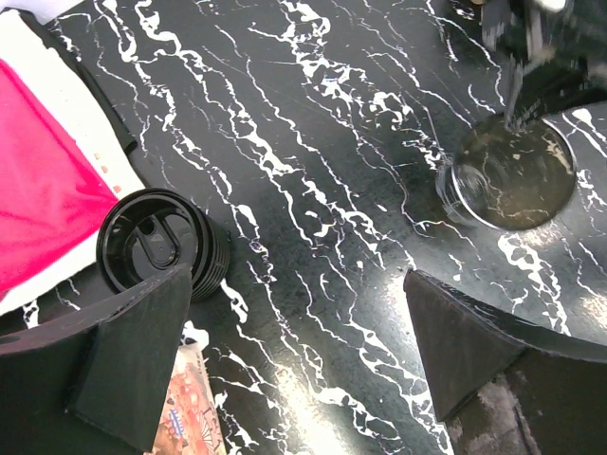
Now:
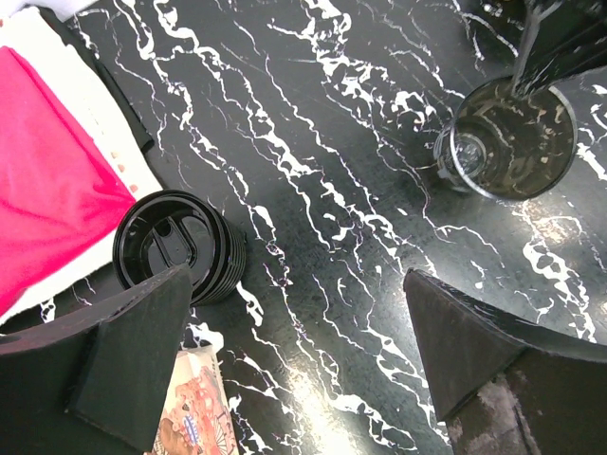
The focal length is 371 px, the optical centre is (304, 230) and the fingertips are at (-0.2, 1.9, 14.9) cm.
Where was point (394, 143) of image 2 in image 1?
[373, 142]
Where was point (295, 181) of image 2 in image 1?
[277, 180]
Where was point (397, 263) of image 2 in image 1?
[378, 257]
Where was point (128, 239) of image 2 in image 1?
[111, 237]
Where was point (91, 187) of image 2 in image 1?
[74, 188]
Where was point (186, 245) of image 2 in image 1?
[169, 243]
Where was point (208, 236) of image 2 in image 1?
[192, 234]
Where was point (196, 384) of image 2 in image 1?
[181, 379]
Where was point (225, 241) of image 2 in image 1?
[208, 239]
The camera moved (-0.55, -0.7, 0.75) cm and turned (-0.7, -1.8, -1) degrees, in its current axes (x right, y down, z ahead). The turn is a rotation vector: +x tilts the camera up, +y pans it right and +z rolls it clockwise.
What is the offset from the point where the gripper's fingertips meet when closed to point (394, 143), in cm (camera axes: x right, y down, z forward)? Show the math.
Match in image 1: (373, 142)
Lens distortion: small
With the camera's turn undone = (373, 142) rotated by (0.7, 1.8, 1) degrees = (387, 138)
Shift in x = 387 − 394 = -7 px, too small to triangulate
Depth by eye ≈ 36.5 cm
Right of the camera = (x − centre x) × depth ÷ focal length = (394 − 304) × 36.5 ÷ 371 = 8.9 cm
Down from the camera = (y − centre y) × depth ÷ focal length = (143 − 230) × 36.5 ÷ 371 = -8.6 cm
Offset = (right, down, depth) − fingertips = (8.9, -8.6, 36.5) − (-0.2, 1.9, 14.9) = (9.1, -10.5, 21.6) cm
Would closing now pinch that exact spot? no
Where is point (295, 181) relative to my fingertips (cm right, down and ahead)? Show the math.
Match in image 1: (277, 180)
Lens distortion: small
With the camera's turn undone = (277, 180) rotated by (0.7, 1.8, 1) degrees = (290, 175)
Shift in y = 175 − 181 = -6 px, too small to triangulate
Depth by eye ≈ 36.8 cm
Right of the camera = (x − centre x) × depth ÷ focal length = (295 − 304) × 36.8 ÷ 371 = -0.9 cm
Down from the camera = (y − centre y) × depth ÷ focal length = (181 − 230) × 36.8 ÷ 371 = -4.9 cm
Offset = (right, down, depth) − fingertips = (-0.9, -4.9, 36.8) − (-0.2, 1.9, 14.9) = (-0.7, -6.8, 21.9) cm
Would closing now pinch that exact spot? no
